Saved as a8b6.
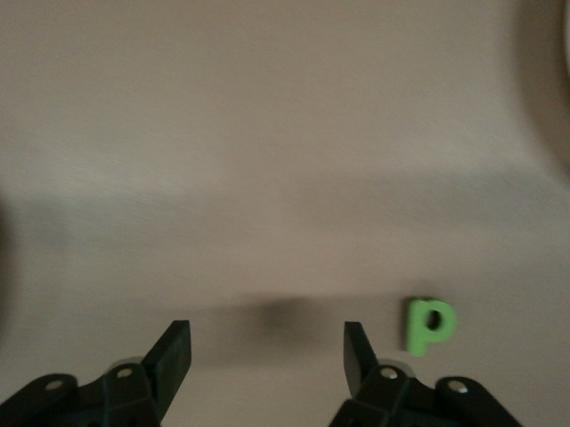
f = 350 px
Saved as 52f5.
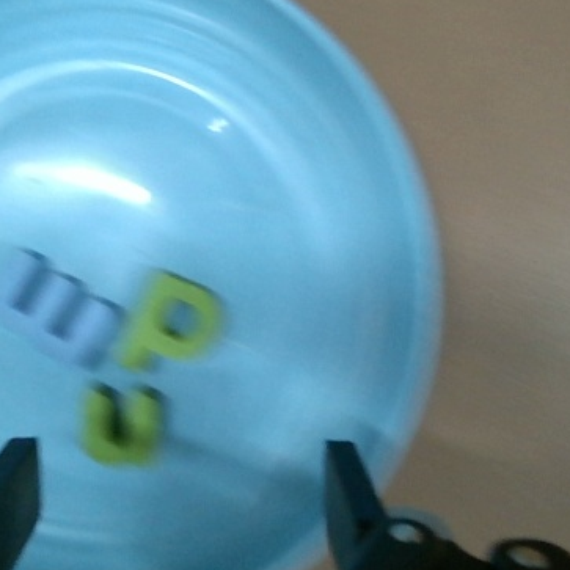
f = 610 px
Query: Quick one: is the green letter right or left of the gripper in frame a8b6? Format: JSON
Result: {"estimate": "right"}
